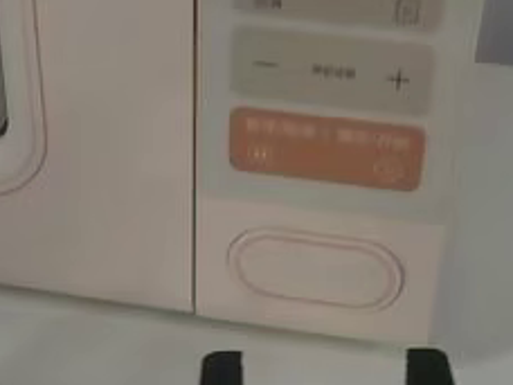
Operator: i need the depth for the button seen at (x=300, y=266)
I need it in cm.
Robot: approximately 29.0 cm
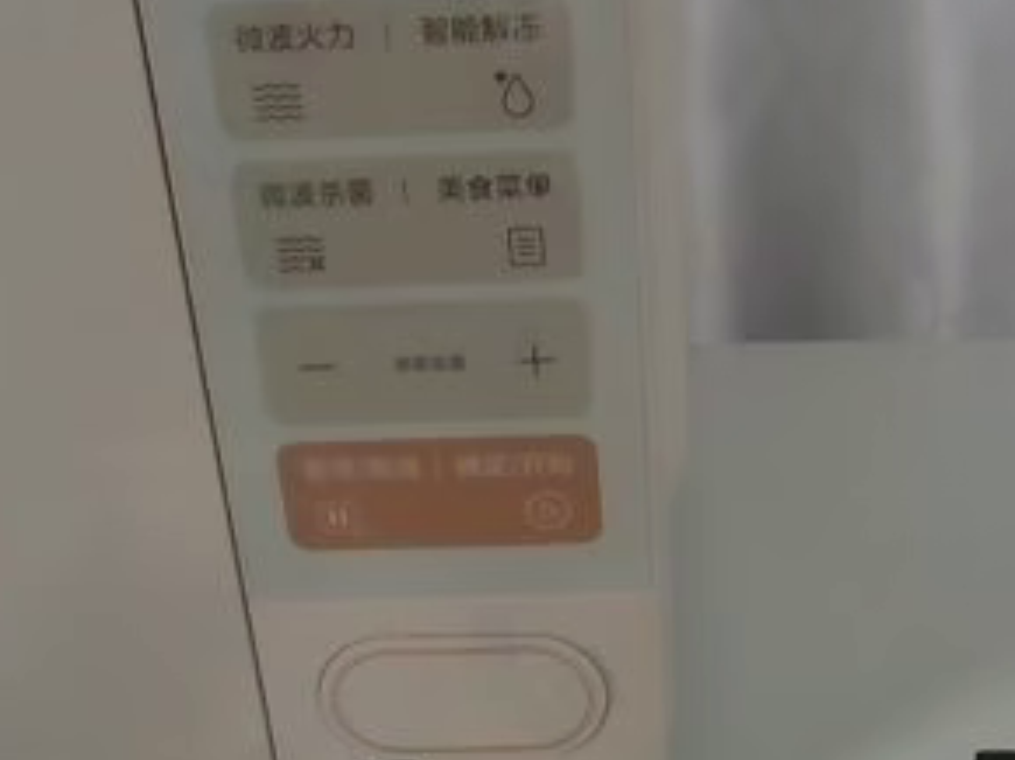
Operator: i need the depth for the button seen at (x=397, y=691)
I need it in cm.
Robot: approximately 27.3 cm
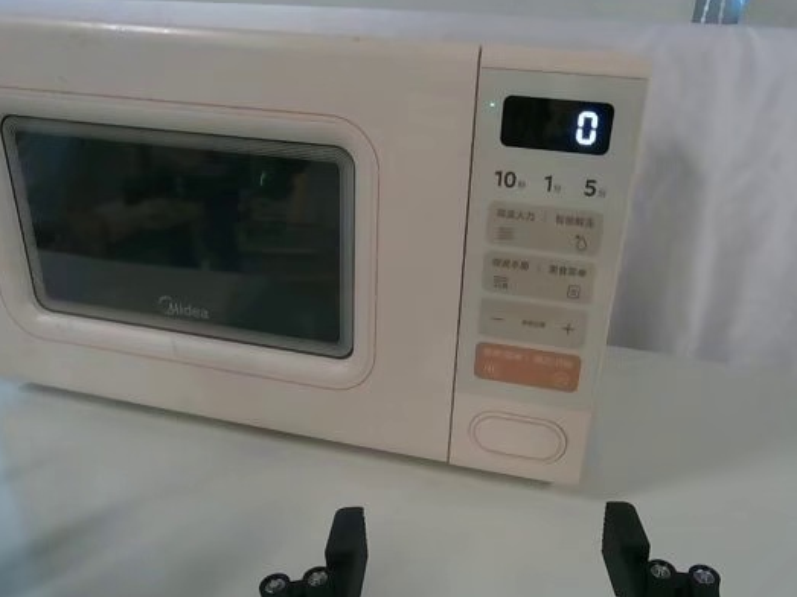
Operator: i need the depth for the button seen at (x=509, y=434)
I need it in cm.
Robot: approximately 35.5 cm
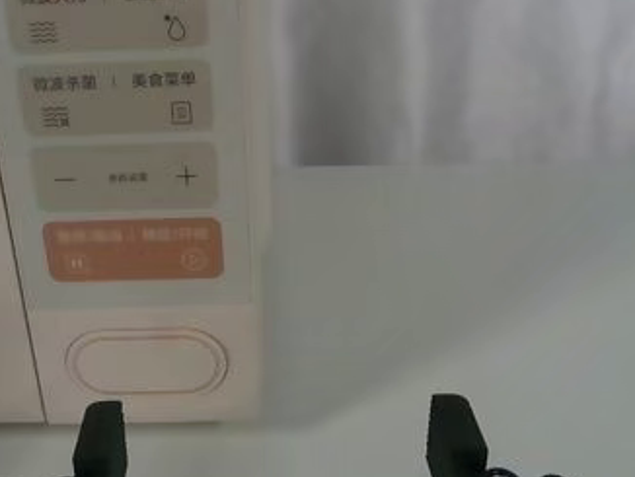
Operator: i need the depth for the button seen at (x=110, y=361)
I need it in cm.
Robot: approximately 27.3 cm
